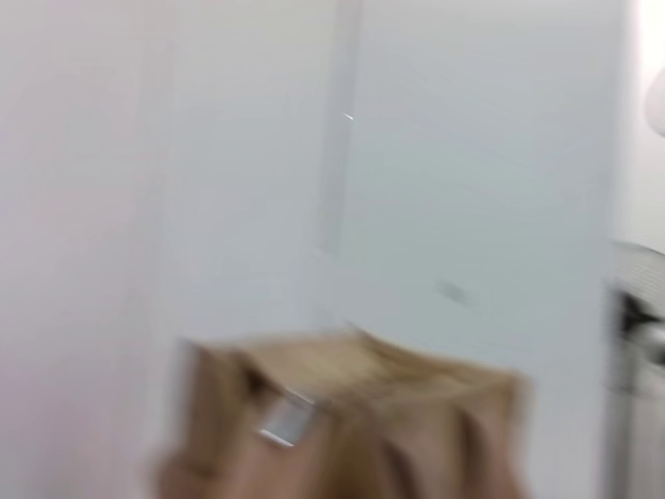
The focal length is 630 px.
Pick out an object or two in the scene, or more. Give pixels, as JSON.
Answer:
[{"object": "bag", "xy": [353, 415]}]

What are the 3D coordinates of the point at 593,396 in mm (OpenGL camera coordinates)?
(349, -188, -831)

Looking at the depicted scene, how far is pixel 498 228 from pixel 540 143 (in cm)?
12.5

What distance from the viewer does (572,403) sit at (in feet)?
2.754

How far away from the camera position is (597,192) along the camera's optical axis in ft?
2.731

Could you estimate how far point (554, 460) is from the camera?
84.2 centimetres

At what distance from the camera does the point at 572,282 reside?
2.765ft

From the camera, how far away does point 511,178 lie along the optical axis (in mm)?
869

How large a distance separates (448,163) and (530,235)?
15.0cm

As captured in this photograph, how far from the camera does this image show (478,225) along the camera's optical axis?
88.8 cm

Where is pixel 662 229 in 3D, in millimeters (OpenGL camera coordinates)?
(1179, 81, -2240)

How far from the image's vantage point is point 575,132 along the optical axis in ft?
2.752

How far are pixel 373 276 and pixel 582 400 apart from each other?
0.327m

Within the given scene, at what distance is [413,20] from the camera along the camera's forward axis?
2.861 feet

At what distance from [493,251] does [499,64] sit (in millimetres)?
251
